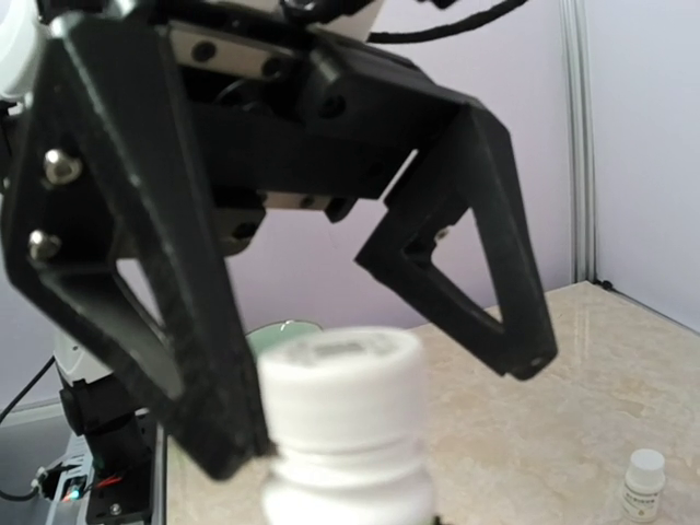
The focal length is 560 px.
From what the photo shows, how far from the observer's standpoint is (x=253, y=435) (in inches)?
3.12

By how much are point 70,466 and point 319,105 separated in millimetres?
646

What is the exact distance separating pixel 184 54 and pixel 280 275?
0.70 metres

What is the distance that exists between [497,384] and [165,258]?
2.109 feet

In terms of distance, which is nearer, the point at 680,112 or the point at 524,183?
the point at 680,112

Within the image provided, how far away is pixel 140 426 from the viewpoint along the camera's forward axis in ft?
2.16

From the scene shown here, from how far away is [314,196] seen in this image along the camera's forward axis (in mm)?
187

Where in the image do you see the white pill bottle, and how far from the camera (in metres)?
(340, 487), 0.073 metres

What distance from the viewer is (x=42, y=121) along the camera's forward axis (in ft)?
0.30

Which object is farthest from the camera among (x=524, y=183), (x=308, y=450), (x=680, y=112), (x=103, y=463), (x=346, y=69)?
(x=524, y=183)

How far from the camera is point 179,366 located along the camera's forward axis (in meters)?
0.09

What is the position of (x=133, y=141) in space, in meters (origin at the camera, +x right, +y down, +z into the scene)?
(-0.034, -0.019, 0.085)

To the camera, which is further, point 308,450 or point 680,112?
point 680,112

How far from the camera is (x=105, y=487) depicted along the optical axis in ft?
1.83

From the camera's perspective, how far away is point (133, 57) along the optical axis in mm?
91

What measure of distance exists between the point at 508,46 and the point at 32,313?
0.82m

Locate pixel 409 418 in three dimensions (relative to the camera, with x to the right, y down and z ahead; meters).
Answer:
(0.009, 0.022, 0.077)

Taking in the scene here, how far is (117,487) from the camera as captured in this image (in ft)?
1.83
